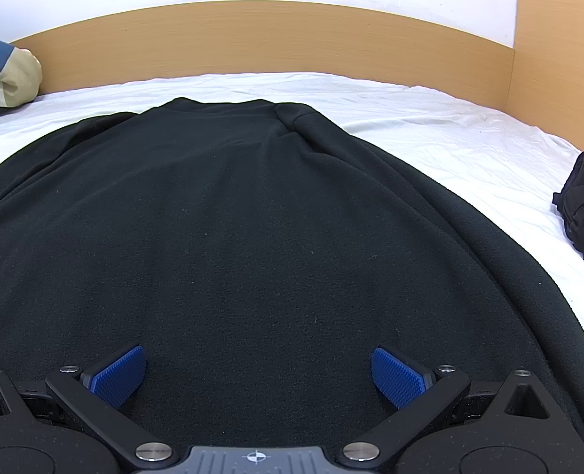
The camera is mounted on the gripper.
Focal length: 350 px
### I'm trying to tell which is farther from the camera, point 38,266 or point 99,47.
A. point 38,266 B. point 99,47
B.

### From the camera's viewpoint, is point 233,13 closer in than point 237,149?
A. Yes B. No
B.

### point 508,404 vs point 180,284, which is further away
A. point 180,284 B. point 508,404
A.

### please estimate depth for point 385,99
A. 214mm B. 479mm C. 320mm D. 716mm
D.

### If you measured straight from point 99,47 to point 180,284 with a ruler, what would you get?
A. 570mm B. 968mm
B.

